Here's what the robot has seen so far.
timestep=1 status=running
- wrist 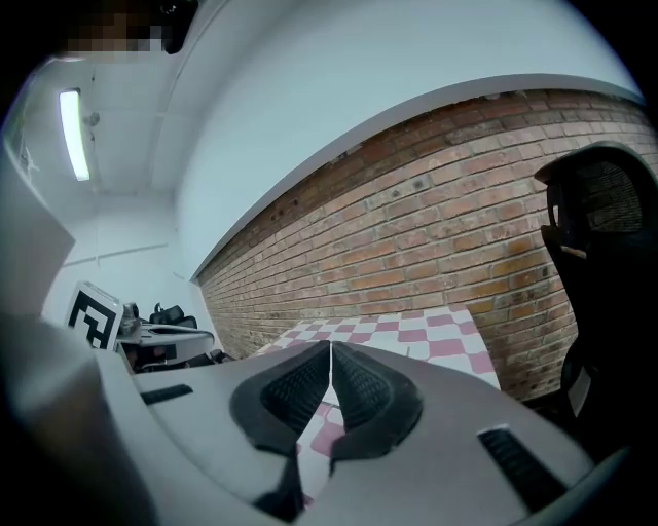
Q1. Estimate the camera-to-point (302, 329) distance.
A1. Roughly 72.3 cm

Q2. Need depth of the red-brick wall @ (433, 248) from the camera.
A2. Roughly 47.9 cm

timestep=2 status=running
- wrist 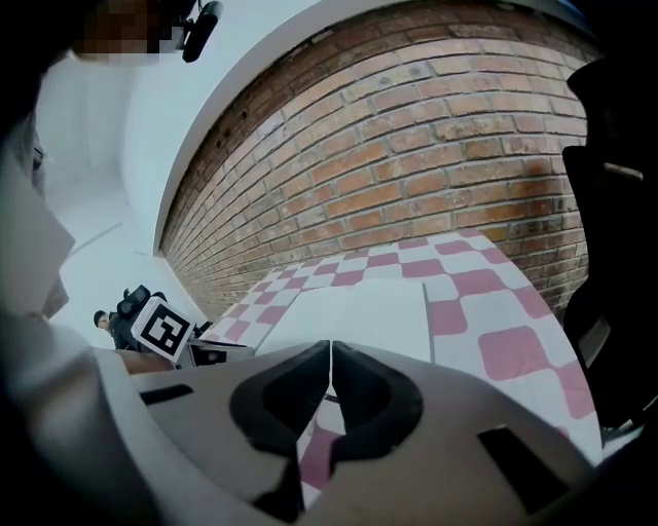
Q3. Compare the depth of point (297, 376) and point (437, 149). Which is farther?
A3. Point (437, 149)

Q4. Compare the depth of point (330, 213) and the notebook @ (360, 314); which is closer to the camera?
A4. The notebook @ (360, 314)

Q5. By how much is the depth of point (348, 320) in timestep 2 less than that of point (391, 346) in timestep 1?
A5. 13.9 cm

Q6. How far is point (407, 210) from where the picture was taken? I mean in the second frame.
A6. Roughly 39.7 cm

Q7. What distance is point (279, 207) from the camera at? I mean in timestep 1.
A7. Roughly 82.1 cm

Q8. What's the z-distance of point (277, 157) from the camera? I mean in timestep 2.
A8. Roughly 44.7 cm

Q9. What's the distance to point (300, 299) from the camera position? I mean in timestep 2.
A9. Roughly 38.1 cm

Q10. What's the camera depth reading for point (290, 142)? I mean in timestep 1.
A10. Roughly 53.8 cm

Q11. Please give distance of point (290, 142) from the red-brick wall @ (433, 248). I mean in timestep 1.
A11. Roughly 69.1 cm

